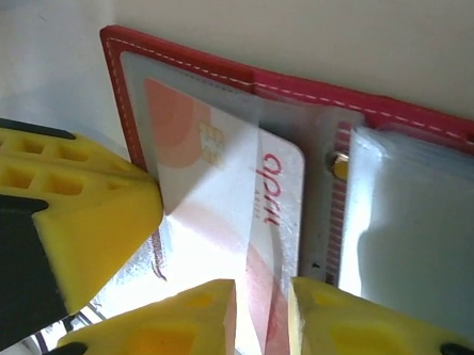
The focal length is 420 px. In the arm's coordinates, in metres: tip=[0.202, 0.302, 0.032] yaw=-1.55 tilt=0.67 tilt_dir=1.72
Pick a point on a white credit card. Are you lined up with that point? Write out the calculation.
White credit card: pixel (227, 180)
Spot straight below the gripper: (297, 263)
Gap right in the image: about -0.023 m
Gap up in the image: about 0.014 m
Image right, in the arm's axes = (cos(yaw), sin(yaw)) = (cos(-1.55), sin(-1.55)) = (0.021, -1.000)
Image up, in the arm's axes = (-sin(yaw), cos(yaw)) = (1.000, 0.021)
Move = gap right * image right + gap up * image up = -0.023 * (0.021, -1.000) + 0.014 * (1.000, 0.021) = (0.014, 0.023) m
Target = tip + move = (0.202, 0.302) + (0.014, 0.023) = (0.216, 0.325) m
Length of the move = sqrt(0.014^2 + 0.023^2) = 0.027 m
Lined up (within 0.02 m)? 0.027 >= 0.02, so no
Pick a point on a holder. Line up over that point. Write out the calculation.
Holder: pixel (398, 112)
Spot straight below the gripper: (297, 263)
Gap right in the image: about 0.016 m
Gap up in the image: about 0.045 m
Image right, in the arm's axes = (cos(yaw), sin(yaw)) = (cos(-1.55), sin(-1.55)) = (0.021, -1.000)
Image up, in the arm's axes = (-sin(yaw), cos(yaw)) = (1.000, 0.021)
Move = gap right * image right + gap up * image up = 0.016 * (0.021, -1.000) + 0.045 * (1.000, 0.021) = (0.045, -0.015) m
Target = tip + move = (0.202, 0.302) + (0.045, -0.015) = (0.247, 0.287) m
Length of the move = sqrt(0.045^2 + (-0.015)^2) = 0.047 m
Lined up before moving (within 0.02 m)? 0.047 >= 0.02, so no
